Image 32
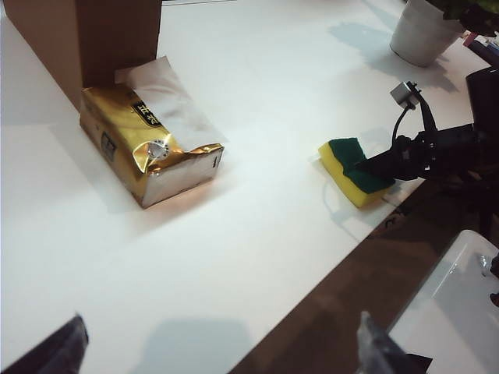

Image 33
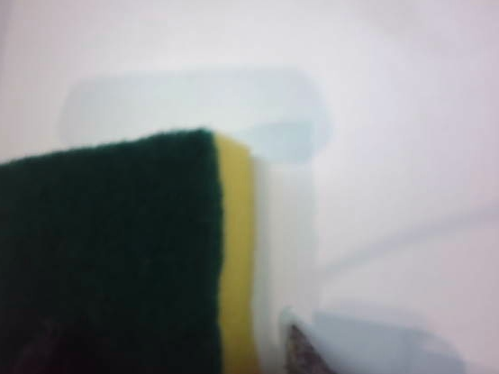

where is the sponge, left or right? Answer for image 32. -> Right
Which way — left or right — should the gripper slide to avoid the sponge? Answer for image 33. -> Right
